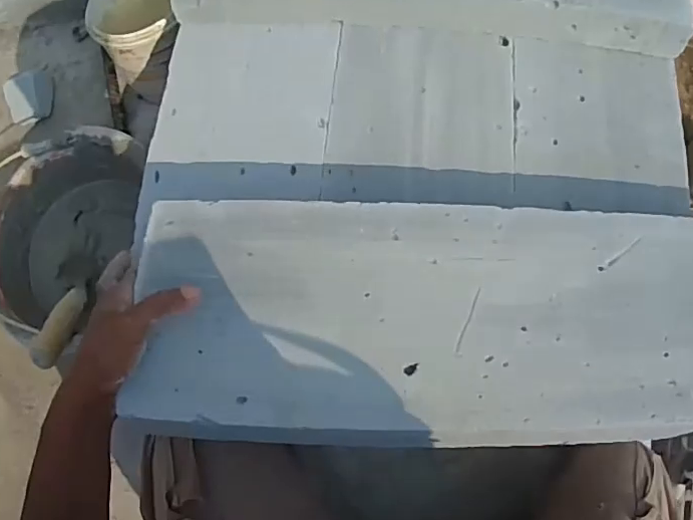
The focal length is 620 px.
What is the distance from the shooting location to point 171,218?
0.525m

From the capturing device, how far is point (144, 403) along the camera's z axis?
1.506ft

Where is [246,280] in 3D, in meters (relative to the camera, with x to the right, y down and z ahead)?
(-0.082, 0.016, 0.499)

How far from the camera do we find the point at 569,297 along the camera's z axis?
0.483 meters

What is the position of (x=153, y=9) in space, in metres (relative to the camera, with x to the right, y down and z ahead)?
(-0.316, -0.398, 0.894)

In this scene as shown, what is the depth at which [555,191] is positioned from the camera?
600mm

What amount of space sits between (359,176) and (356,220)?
116 mm

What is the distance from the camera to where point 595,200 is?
1.974 feet

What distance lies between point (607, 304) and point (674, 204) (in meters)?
0.204

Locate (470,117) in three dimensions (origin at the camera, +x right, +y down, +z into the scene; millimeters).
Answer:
(130, -153, 634)

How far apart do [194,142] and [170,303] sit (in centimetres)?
25.3

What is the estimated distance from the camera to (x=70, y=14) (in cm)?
101.8

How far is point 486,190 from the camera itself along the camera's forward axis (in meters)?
0.606

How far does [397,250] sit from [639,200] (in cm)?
28.6

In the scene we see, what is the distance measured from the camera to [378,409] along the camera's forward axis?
17.71 inches

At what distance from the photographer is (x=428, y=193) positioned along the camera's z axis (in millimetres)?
610
